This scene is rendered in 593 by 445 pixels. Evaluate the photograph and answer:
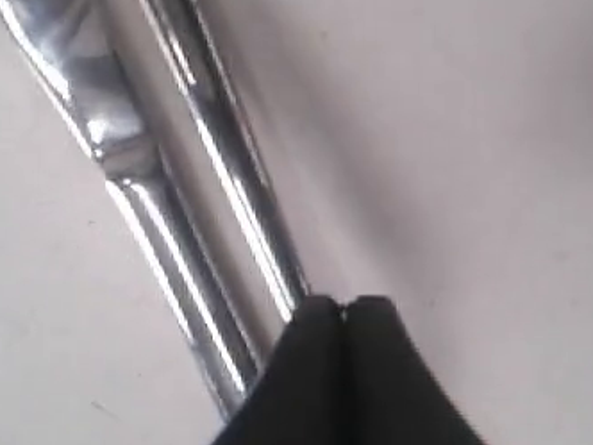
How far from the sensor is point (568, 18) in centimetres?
12.7

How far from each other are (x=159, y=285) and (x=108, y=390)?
0.076 feet

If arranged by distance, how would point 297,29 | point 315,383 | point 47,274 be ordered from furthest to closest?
point 47,274 > point 297,29 > point 315,383

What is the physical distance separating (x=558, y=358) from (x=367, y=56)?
62mm

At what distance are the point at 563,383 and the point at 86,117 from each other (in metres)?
0.092

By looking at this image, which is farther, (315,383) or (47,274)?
(47,274)

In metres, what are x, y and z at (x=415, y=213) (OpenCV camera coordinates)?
(0.019, -0.001, 0.143)

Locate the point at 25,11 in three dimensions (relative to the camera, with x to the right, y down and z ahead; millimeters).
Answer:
(-41, -32, 132)

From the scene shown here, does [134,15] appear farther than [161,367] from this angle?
No

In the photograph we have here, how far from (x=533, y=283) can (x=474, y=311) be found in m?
0.011

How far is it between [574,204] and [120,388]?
0.084m

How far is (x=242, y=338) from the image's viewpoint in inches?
6.07

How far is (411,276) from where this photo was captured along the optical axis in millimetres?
147

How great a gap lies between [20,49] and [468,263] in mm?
79

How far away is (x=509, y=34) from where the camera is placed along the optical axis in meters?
0.129

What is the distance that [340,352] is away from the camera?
10.0 cm

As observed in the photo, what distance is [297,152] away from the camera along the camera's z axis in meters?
0.139

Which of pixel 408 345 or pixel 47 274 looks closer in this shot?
pixel 408 345

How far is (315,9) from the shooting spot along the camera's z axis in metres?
0.129

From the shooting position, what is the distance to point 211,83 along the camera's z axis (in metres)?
0.135

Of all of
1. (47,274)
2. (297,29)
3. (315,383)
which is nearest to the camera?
(315,383)

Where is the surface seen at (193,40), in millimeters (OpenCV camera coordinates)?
(-16, -28, 132)

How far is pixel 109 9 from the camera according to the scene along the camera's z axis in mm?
131
